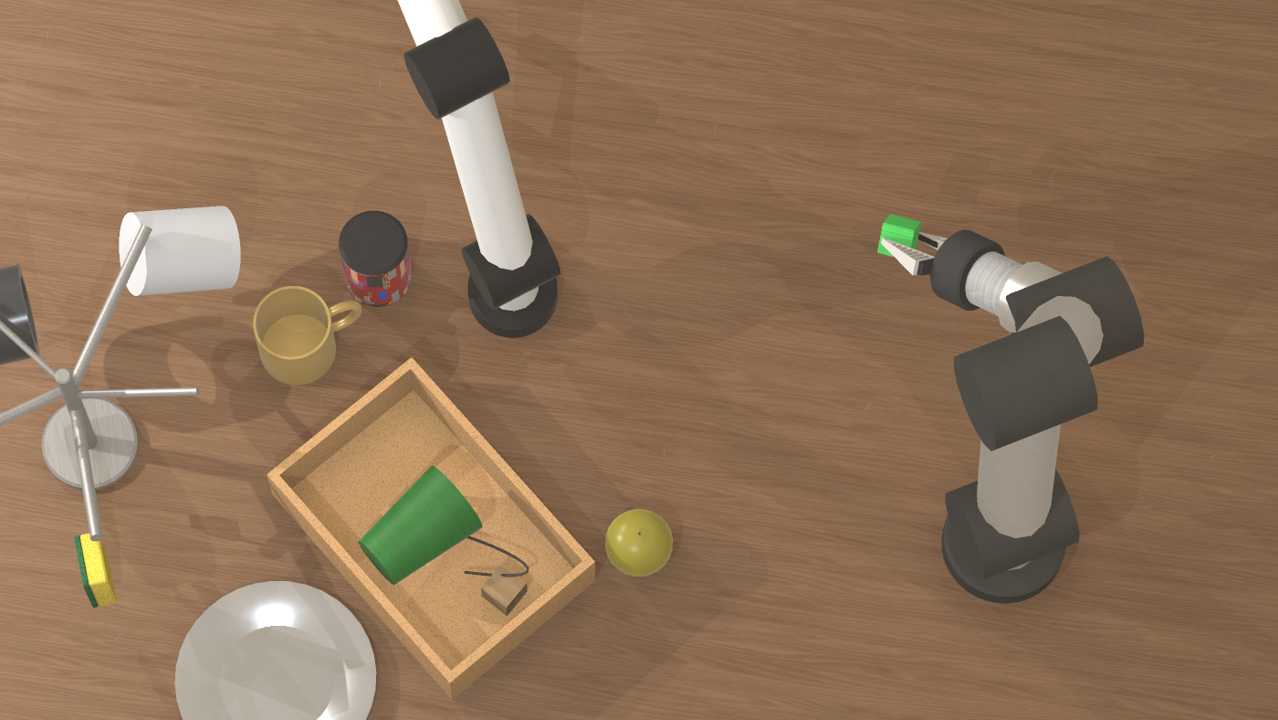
What's the camera's distance to the mug at pixel column 183, row 250?

425 centimetres

Measure pixel column 886, row 630 to the cup at pixel column 420, row 526, straight line.

51 centimetres

The block at pixel column 504, row 589 and the mug at pixel column 183, row 250: distance?

49 centimetres

Distance from camera to the cup at pixel column 420, row 526: does it exceed 200 centimetres?

yes

From this vantage point, how far off is pixel column 505, row 372?

440 centimetres

Where along the depth axis is the block at pixel column 504, row 589, counting from the camera?

428 centimetres

